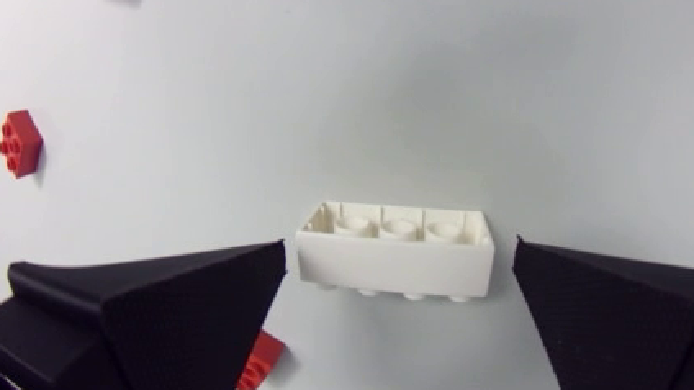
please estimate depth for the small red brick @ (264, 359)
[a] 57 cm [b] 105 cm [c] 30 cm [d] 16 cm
[d] 16 cm

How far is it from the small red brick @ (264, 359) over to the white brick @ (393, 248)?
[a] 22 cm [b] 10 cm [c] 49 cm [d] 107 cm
[b] 10 cm

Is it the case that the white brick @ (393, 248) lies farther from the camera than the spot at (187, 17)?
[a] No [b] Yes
[a] No

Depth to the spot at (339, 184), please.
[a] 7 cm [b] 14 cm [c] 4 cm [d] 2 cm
[b] 14 cm

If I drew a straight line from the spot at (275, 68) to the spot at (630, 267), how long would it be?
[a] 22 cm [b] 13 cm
[b] 13 cm

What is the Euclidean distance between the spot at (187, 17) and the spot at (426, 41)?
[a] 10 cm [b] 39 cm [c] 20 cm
[a] 10 cm

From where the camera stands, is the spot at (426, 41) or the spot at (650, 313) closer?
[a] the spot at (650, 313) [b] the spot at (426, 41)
[a] the spot at (650, 313)

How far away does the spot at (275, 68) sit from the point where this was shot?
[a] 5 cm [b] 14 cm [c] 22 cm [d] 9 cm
[b] 14 cm

